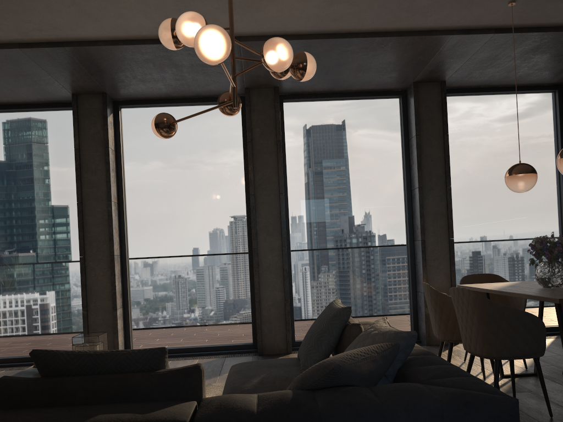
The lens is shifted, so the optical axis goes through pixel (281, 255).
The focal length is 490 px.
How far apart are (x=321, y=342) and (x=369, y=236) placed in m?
3.08

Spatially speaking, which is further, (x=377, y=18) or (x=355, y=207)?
(x=355, y=207)

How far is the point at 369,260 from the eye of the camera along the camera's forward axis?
5.79m

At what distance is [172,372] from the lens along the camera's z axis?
6.03ft

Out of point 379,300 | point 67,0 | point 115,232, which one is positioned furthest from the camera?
point 379,300

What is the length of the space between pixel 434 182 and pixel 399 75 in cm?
125

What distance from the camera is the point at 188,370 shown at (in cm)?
184

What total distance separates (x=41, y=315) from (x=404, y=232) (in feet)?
14.3

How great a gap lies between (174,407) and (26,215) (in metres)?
4.79

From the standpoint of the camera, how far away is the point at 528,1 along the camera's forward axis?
3922 mm

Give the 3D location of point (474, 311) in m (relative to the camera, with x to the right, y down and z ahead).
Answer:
(1.21, 0.35, 3.05)

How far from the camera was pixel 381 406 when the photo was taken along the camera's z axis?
164 cm

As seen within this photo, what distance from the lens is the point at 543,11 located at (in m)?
4.11

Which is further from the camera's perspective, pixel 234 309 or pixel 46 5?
pixel 234 309

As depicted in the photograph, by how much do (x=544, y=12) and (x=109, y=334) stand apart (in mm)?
5239

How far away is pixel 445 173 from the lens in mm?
5563

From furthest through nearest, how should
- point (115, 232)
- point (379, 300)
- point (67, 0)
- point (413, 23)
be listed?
1. point (379, 300)
2. point (115, 232)
3. point (413, 23)
4. point (67, 0)

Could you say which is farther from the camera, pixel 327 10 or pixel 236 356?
pixel 236 356

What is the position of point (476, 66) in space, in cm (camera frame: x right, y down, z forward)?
(207, -200, 515)

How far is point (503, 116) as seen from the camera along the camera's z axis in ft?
19.3

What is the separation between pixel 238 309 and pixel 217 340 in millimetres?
445

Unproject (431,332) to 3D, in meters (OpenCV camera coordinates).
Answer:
(1.72, 0.88, 5.55)

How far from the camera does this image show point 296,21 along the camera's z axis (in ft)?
13.3
